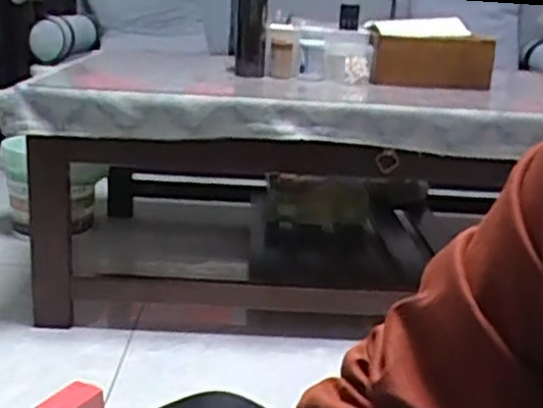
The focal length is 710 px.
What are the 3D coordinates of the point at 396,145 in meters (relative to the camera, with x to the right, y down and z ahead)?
(0.240, -0.112, 1.364)

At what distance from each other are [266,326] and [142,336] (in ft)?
0.89

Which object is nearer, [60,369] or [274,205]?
[60,369]

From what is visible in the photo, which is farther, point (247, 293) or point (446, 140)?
point (247, 293)

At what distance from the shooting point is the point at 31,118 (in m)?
1.34

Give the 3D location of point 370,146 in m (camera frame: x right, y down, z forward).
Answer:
(0.191, -0.111, 1.376)

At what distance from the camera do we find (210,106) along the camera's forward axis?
136.4 cm

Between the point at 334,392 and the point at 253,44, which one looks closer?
the point at 334,392

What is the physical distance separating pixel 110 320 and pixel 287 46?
28.86 inches

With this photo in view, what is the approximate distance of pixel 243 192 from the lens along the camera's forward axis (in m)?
2.45

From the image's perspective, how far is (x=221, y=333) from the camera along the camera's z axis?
4.863 ft

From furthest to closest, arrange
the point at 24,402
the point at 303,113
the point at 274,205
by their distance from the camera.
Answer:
the point at 274,205 → the point at 303,113 → the point at 24,402

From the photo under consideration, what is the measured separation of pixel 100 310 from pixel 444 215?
1100 millimetres

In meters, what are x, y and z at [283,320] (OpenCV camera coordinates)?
(0.026, 0.252, 1.539)

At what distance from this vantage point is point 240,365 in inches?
53.66

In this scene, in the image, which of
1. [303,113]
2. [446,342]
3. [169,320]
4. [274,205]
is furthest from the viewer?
[274,205]

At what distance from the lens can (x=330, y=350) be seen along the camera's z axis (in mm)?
1416

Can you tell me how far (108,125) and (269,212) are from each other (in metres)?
0.68

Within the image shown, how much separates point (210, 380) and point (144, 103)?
0.54 m

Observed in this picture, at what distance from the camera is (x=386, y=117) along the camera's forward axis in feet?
4.52

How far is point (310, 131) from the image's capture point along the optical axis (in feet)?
4.47

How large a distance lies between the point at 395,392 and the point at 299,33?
1478 millimetres

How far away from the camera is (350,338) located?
5.118ft
